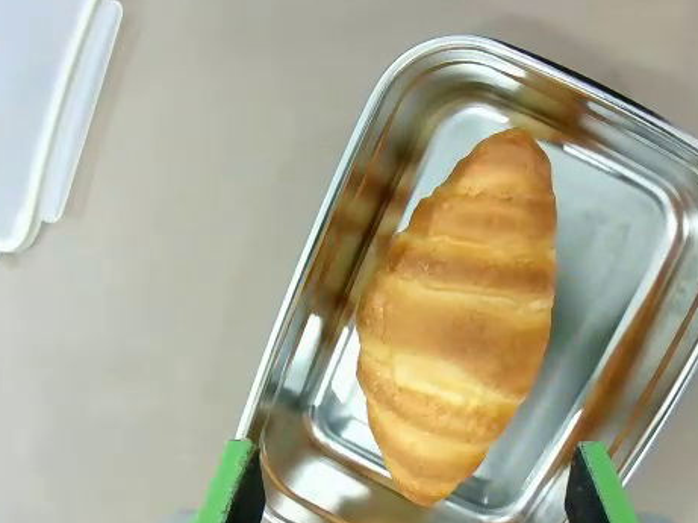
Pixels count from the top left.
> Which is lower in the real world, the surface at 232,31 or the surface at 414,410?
the surface at 232,31
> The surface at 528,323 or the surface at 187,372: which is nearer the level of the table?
the surface at 187,372
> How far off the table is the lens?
approx. 0.216 meters
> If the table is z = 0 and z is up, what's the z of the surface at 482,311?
approx. 0.044 meters
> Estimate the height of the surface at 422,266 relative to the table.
approx. 0.040 meters
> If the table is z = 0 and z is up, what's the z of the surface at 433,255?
approx. 0.038 meters
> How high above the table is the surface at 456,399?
approx. 0.046 meters
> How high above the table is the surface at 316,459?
approx. 0.016 meters
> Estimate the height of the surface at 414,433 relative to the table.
approx. 0.040 meters
